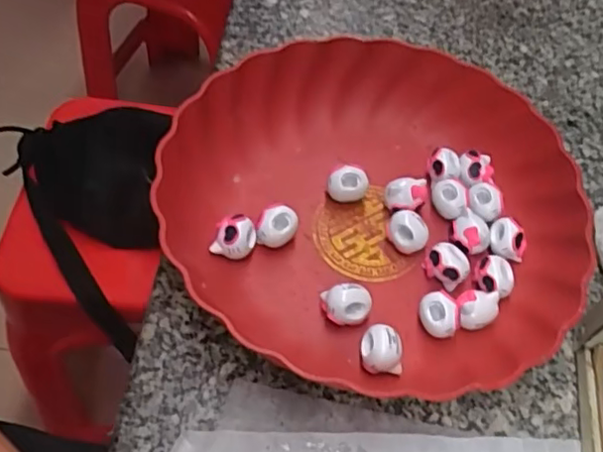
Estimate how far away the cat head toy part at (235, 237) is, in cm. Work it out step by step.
Endpoints: (209, 245), (255, 245)
Real size ≈ 2.7 cm
Size in the image = 255 - 209 = 46 px
Focal length ≈ 610 px
Distance = focal length · real size / size in the image = 610 · 2.7 / 46 = 35.8 cm
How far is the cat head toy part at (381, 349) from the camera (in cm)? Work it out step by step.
Endpoints: (381, 323), (381, 373)
Real size ≈ 2.7 cm
Size in the image = 373 - 323 = 50 px
Distance = focal length · real size / size in the image = 610 · 2.7 / 50 = 32.9 cm
